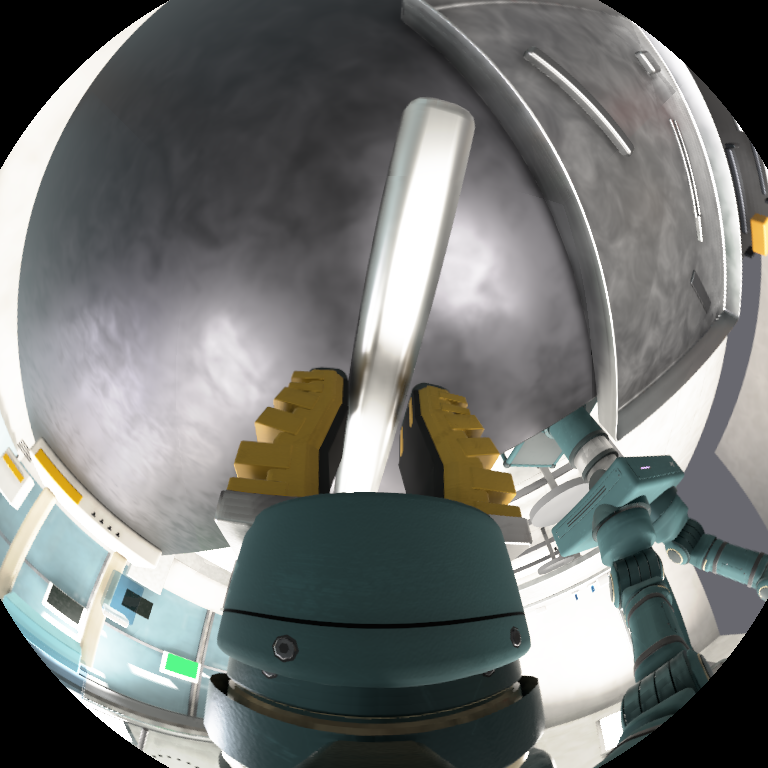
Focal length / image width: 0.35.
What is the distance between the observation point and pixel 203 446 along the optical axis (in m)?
0.384

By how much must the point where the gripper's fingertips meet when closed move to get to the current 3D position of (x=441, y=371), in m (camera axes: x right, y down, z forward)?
(0.073, -0.031, 0.198)

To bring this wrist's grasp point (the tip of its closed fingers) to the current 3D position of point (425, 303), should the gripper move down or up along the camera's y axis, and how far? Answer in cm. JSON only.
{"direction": "up", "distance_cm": 4.7}

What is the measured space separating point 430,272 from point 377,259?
0.068 ft

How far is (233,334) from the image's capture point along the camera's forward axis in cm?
28.3

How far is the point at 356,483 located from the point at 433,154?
0.169 metres

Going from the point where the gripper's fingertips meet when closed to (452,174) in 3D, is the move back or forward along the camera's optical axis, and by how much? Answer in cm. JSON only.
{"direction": "back", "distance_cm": 4.4}

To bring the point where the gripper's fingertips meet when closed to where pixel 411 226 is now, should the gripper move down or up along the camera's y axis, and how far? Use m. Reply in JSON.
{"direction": "up", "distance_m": 0.072}

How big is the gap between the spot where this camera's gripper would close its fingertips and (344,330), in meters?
0.189

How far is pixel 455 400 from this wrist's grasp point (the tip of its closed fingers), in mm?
36

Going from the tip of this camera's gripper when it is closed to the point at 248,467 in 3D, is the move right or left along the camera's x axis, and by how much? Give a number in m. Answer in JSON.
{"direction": "left", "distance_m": 0.032}

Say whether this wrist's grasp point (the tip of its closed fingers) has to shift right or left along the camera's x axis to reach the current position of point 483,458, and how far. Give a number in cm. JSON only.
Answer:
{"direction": "right", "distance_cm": 3.7}

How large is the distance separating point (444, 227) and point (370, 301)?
0.041 metres

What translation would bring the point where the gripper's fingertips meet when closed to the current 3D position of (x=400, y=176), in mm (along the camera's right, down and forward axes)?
(10, -90, -43)

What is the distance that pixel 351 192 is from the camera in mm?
210

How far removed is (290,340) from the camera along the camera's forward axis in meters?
0.291

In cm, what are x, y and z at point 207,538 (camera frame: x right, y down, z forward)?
(-55.9, 48.9, 60.8)

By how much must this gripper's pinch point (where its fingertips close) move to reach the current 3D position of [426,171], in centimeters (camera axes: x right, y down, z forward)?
(1.9, -9.1, -4.5)

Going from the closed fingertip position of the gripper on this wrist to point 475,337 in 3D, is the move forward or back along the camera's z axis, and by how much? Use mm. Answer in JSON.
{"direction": "forward", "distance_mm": 175}

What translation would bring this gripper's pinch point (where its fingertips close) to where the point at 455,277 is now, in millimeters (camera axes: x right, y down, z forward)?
(79, -128, 140)
